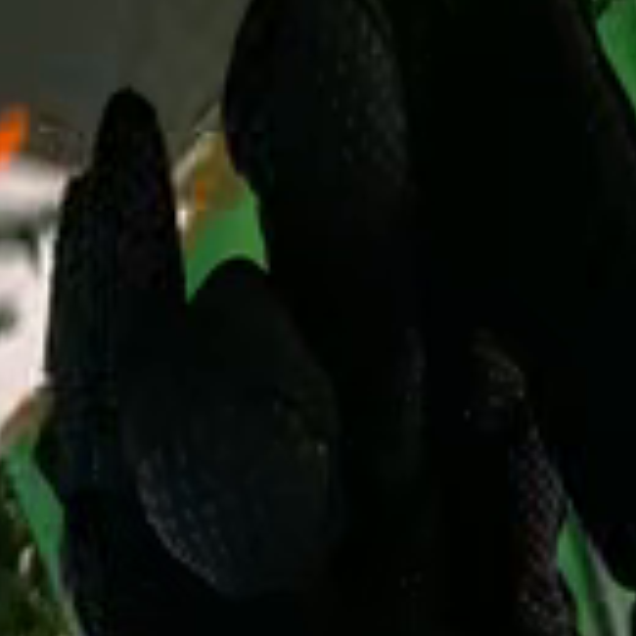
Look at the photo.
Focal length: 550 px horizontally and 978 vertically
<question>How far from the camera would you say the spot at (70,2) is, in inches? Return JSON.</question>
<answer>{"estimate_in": 7.4}</answer>
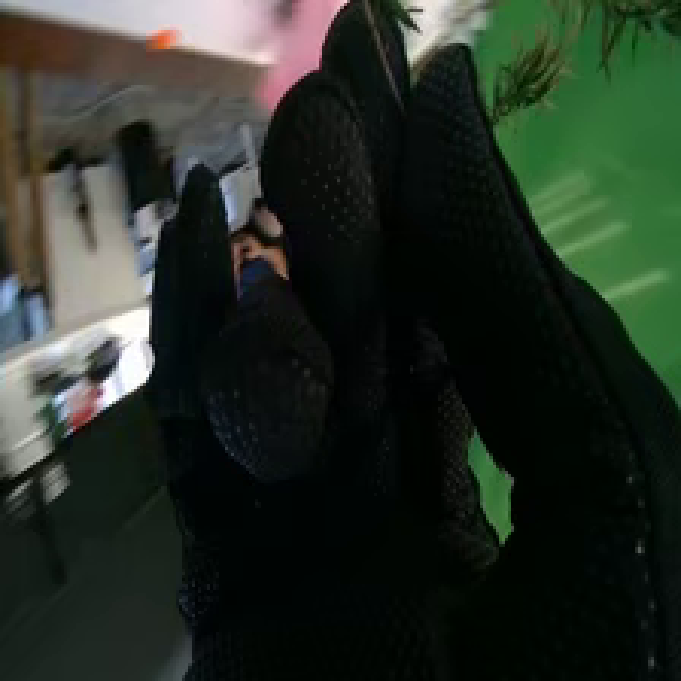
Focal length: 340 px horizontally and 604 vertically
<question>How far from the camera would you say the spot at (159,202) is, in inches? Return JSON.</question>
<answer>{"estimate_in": 79.6}</answer>
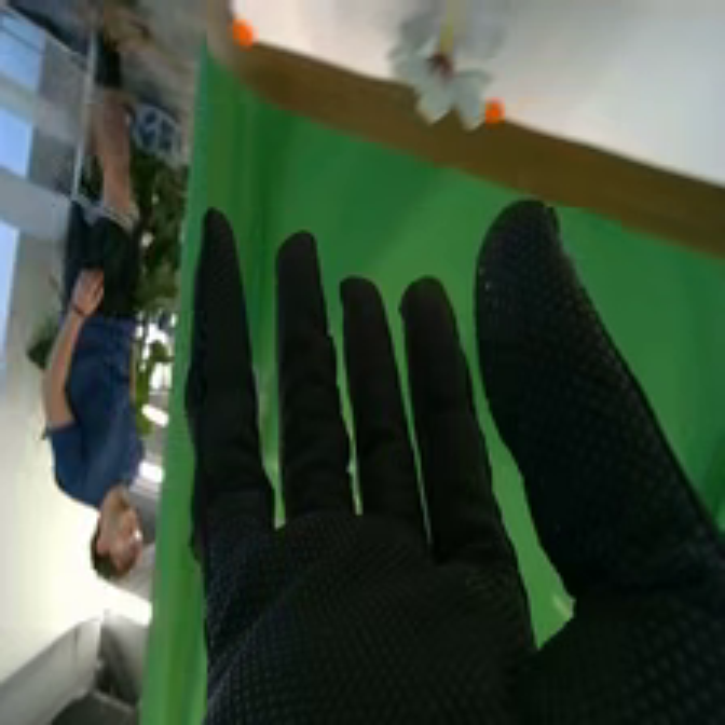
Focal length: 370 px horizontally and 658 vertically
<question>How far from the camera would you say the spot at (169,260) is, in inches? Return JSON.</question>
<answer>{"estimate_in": 97.9}</answer>
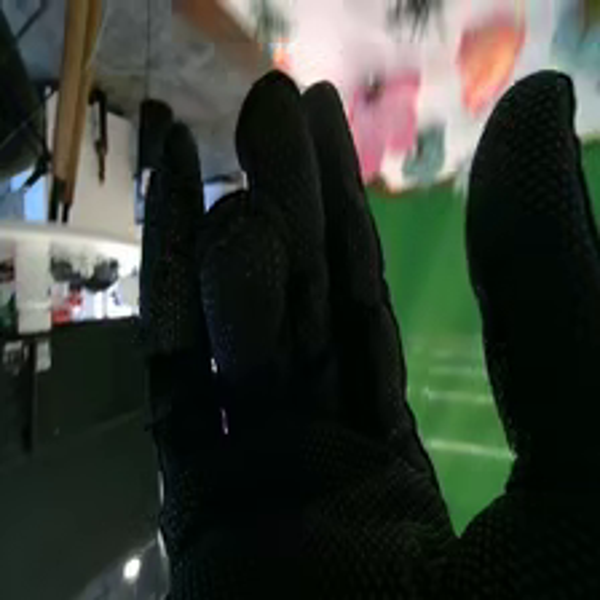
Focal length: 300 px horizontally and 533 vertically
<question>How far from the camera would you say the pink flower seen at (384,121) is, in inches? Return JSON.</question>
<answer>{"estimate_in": 9.0}</answer>
